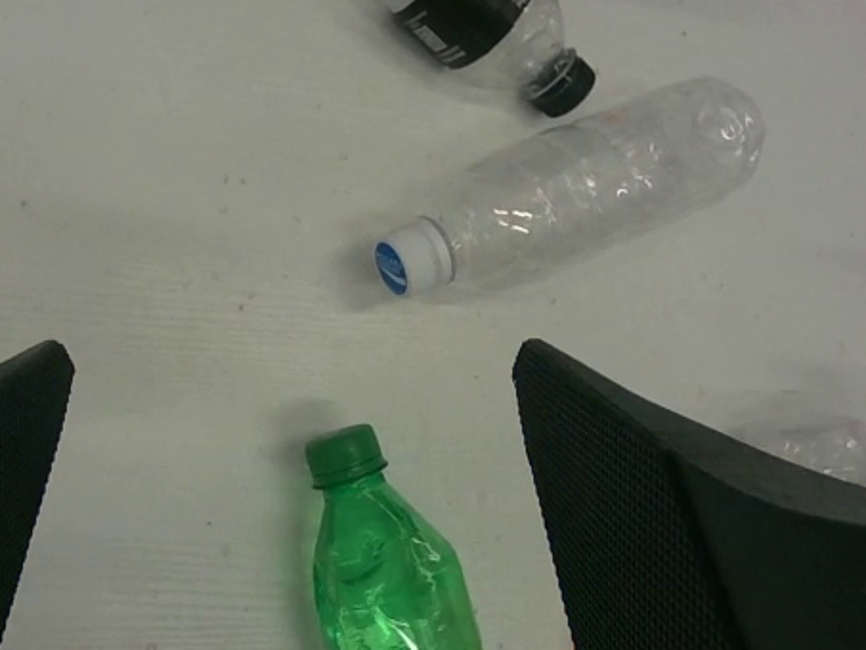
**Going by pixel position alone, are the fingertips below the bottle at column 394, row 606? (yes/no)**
no

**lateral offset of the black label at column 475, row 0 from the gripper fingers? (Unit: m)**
0.08 metres to the right

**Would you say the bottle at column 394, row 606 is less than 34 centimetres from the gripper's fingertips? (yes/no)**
yes

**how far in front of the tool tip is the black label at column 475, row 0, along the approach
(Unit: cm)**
about 23 centimetres

